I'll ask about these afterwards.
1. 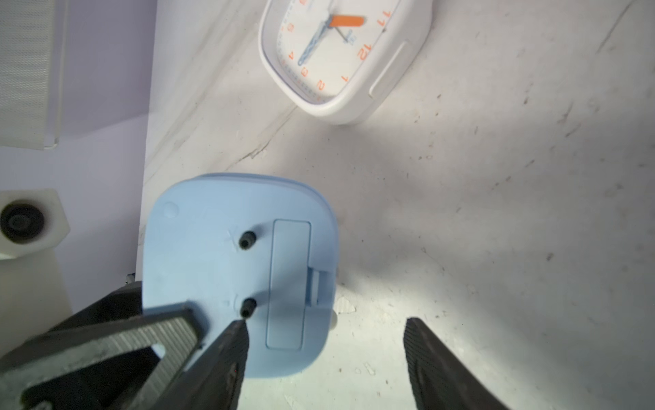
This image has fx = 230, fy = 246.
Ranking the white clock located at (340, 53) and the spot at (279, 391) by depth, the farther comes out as the spot at (279, 391).
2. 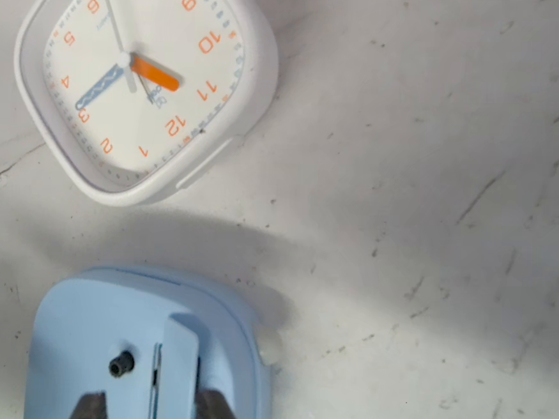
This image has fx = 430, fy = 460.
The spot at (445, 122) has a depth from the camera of 16.2 cm.
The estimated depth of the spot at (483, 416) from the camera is 16.0 cm.
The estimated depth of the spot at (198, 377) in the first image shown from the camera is 6.5 cm.
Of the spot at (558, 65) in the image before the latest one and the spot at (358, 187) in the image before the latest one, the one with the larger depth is the spot at (358, 187) in the image before the latest one.
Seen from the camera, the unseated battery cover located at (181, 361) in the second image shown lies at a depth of 14.2 cm.
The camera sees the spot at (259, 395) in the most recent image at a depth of 15.6 cm.
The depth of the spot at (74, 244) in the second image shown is 19.8 cm.
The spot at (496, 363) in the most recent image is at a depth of 16.0 cm.
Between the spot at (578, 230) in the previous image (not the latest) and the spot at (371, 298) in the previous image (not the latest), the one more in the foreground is the spot at (578, 230) in the previous image (not the latest).
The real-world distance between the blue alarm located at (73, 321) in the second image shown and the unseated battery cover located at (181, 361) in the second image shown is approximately 4.6 cm.
